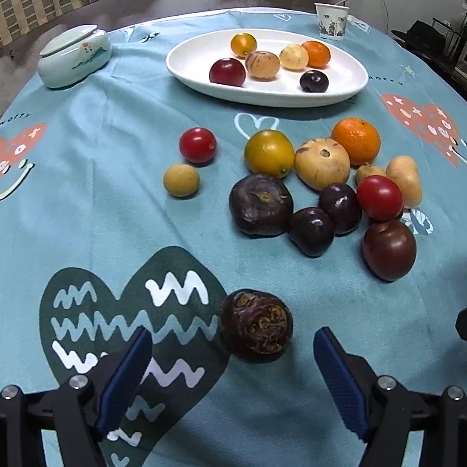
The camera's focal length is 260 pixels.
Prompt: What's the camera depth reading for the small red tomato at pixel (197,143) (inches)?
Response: The depth is 7.4 inches.

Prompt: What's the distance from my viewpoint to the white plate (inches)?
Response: Roughly 10.6 inches from the viewpoint.

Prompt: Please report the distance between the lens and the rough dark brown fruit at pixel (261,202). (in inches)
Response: It's about 6.5 inches away.

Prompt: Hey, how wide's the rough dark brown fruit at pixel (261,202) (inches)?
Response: Something like 1.7 inches.

